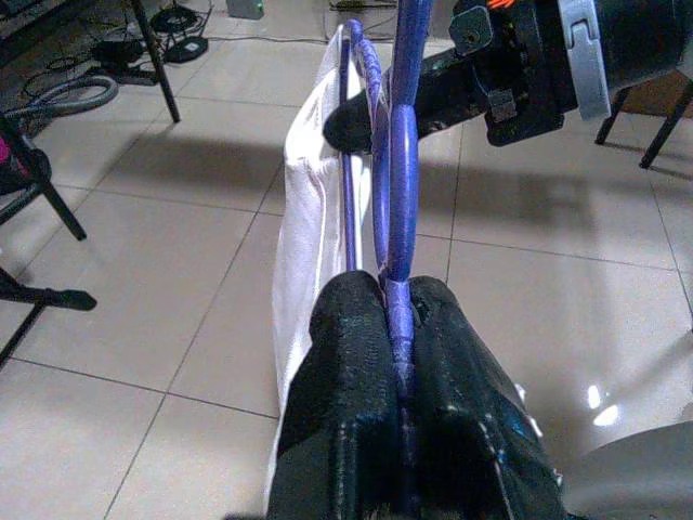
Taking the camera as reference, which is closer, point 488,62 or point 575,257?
point 488,62

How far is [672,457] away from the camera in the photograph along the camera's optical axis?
0.374 meters

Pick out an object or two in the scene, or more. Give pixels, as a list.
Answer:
- purple bar [404,173]

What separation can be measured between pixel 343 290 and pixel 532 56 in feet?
0.451

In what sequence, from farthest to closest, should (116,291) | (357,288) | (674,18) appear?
(116,291)
(674,18)
(357,288)

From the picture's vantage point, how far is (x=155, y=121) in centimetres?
146.8

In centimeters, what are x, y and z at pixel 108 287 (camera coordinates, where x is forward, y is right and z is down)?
(104.6, -57.5, 6.6)

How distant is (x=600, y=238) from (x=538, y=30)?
111.4cm

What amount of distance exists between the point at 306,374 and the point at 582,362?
99.9 centimetres

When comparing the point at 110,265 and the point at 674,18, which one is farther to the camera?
the point at 110,265

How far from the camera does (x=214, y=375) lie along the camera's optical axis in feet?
2.983

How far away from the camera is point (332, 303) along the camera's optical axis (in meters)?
0.076

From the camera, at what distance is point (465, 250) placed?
3.665ft

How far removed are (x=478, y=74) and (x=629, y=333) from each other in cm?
98.6

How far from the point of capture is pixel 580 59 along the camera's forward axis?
0.159 meters

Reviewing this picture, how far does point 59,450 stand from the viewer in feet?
2.698

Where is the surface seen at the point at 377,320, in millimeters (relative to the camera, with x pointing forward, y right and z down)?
(72, 4, 10)

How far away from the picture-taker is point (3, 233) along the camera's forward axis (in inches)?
46.07
